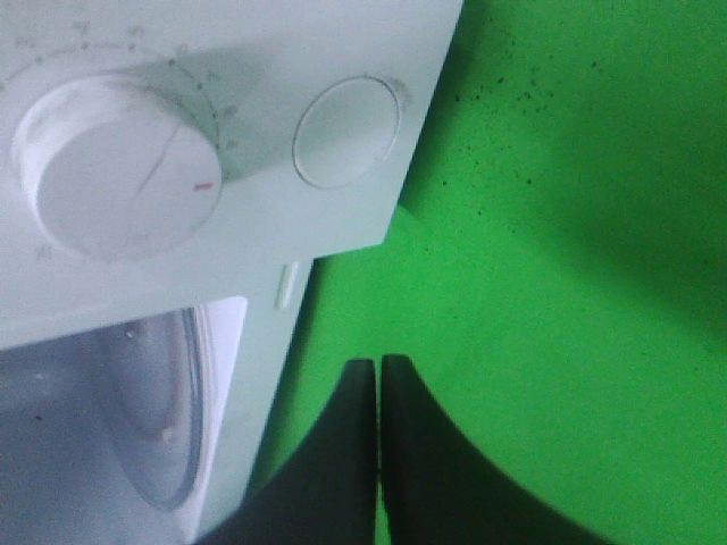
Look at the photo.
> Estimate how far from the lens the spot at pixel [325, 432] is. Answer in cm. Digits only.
8.6
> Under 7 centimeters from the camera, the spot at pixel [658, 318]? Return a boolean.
False
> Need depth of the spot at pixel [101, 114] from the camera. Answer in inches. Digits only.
4.2
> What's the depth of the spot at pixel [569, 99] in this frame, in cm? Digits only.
15.1
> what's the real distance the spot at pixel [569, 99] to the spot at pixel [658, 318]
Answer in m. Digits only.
0.060
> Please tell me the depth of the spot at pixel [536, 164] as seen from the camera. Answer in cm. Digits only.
16.2
